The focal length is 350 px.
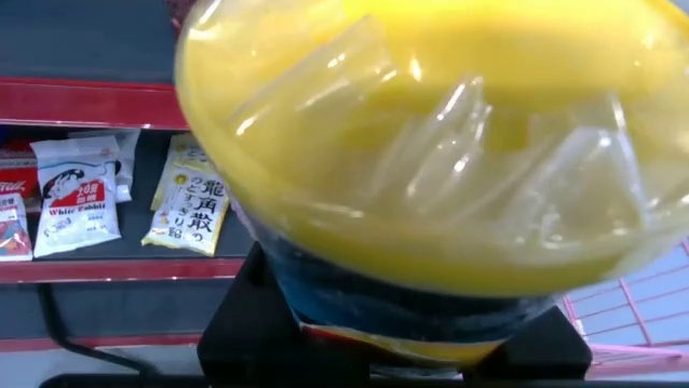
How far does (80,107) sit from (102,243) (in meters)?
0.427

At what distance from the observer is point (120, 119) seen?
320mm

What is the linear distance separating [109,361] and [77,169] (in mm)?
578

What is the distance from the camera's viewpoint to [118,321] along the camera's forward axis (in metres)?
0.950

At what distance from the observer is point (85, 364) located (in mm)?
933

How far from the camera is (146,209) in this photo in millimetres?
685

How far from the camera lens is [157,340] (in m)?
0.958

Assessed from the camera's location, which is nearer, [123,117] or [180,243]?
[123,117]

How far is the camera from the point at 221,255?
0.664m

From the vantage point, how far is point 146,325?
3.128ft

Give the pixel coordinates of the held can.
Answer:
(431,150)

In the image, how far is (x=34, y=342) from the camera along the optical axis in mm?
906

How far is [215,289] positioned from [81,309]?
34.4cm

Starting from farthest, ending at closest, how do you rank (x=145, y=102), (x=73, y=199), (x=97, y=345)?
(x=97, y=345)
(x=73, y=199)
(x=145, y=102)

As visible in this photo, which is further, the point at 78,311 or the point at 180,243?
the point at 78,311

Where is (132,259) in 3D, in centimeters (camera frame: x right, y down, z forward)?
(-38.4, 11.9, 64.1)

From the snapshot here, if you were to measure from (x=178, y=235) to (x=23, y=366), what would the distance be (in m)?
0.690

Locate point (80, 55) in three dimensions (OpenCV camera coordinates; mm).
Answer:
(-230, -121, 310)
